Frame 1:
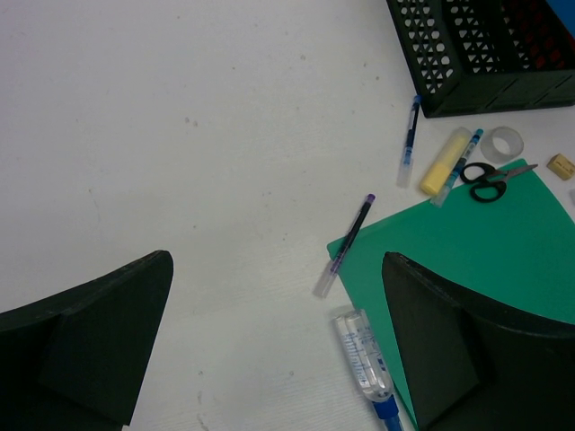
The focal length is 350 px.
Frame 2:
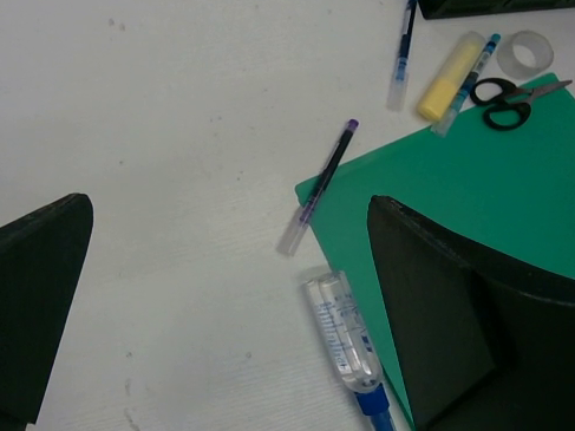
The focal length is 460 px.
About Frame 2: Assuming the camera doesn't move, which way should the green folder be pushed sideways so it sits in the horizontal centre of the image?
left
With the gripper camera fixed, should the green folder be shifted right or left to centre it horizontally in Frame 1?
left
